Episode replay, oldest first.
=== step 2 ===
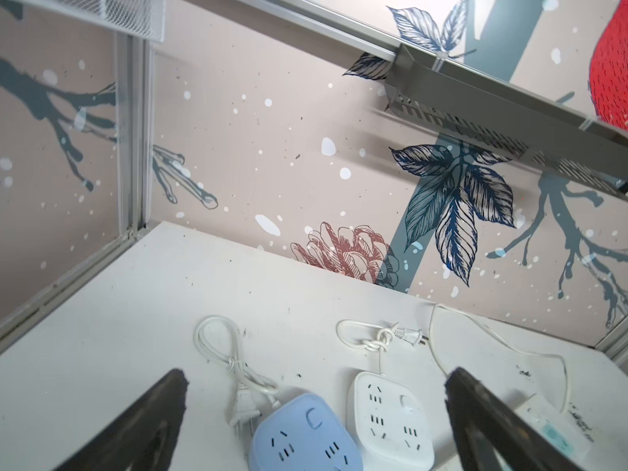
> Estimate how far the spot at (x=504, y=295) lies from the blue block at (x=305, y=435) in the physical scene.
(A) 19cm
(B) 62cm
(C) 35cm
(B) 62cm
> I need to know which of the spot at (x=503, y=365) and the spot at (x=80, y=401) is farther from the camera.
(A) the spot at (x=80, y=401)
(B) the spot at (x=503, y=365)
(B) the spot at (x=503, y=365)
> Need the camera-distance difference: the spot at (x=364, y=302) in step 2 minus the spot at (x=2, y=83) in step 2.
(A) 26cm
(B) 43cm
(A) 26cm
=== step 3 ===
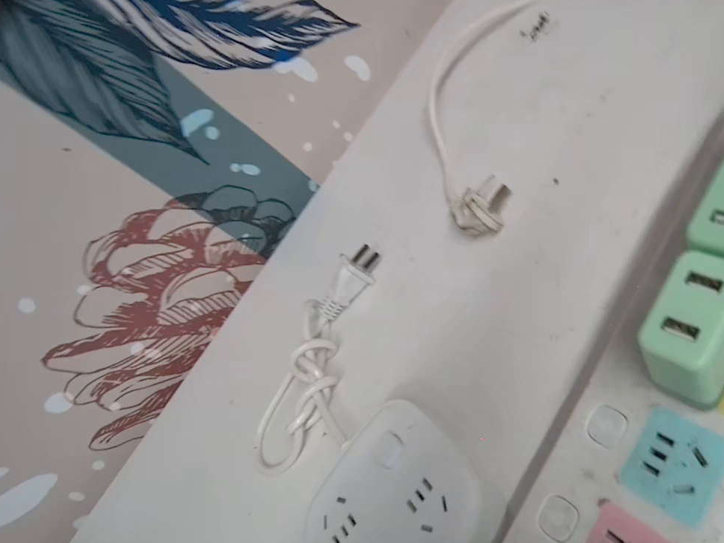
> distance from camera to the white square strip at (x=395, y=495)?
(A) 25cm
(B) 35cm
(A) 25cm
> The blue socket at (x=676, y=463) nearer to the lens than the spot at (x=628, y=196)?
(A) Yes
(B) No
(A) Yes
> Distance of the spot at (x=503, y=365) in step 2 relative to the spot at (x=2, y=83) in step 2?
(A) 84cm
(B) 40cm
(A) 84cm
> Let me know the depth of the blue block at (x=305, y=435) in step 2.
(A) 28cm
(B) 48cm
(A) 28cm
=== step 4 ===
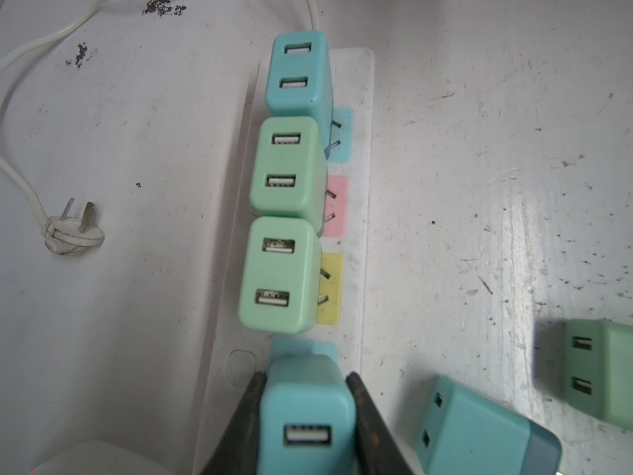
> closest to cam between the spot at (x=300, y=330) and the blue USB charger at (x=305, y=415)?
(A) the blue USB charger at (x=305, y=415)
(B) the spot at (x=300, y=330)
(A) the blue USB charger at (x=305, y=415)
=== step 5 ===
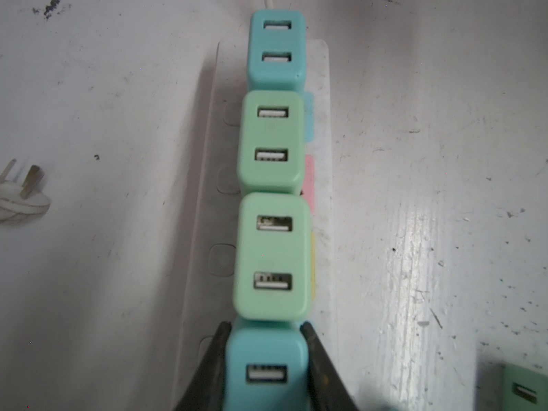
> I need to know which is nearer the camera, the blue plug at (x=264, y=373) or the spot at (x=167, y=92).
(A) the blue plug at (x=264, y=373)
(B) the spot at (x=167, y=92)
(A) the blue plug at (x=264, y=373)
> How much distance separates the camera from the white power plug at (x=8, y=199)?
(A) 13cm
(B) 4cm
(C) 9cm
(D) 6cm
(A) 13cm
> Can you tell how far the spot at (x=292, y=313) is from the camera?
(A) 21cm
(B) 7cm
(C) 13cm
(B) 7cm
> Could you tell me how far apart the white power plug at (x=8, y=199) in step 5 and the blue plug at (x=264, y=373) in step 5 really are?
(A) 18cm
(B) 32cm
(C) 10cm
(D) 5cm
(A) 18cm
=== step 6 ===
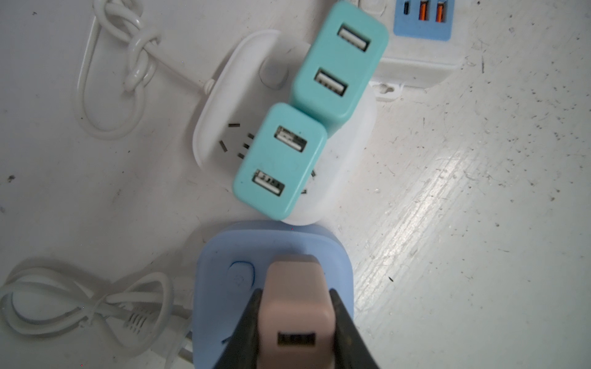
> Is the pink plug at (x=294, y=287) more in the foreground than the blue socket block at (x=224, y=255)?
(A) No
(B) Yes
(B) Yes
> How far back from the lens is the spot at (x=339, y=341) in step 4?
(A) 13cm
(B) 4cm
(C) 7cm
(A) 13cm
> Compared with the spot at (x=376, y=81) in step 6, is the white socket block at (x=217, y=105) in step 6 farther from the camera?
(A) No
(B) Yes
(A) No
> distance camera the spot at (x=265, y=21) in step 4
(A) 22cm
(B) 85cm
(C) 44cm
(A) 22cm
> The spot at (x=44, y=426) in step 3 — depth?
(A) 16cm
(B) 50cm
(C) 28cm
(B) 50cm
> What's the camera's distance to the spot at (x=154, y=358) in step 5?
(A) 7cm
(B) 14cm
(B) 14cm
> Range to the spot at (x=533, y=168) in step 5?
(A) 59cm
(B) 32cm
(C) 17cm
(C) 17cm
